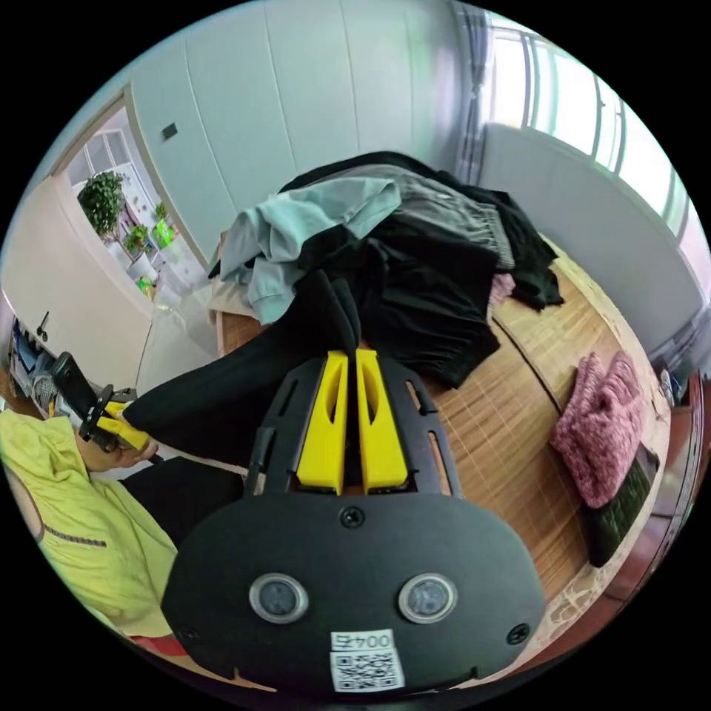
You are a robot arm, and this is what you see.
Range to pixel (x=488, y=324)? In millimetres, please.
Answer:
approximately 370 mm
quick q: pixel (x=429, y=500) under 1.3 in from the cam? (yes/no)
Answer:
no
